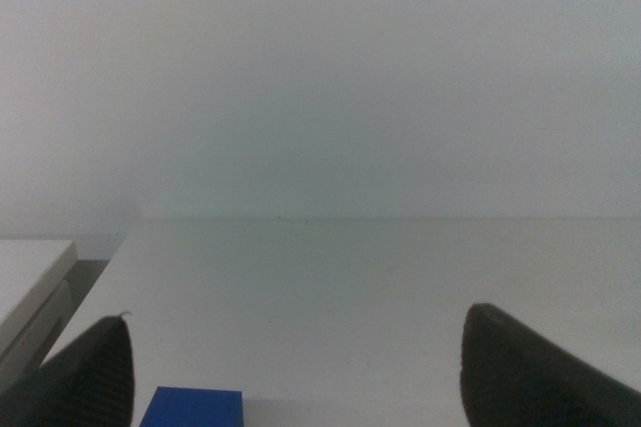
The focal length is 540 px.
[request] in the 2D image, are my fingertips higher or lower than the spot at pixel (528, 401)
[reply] higher
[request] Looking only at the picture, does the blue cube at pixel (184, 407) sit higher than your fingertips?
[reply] no
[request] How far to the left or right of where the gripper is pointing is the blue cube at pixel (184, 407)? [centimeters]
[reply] 5.7 left
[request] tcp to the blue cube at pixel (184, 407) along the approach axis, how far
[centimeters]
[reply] 14.2
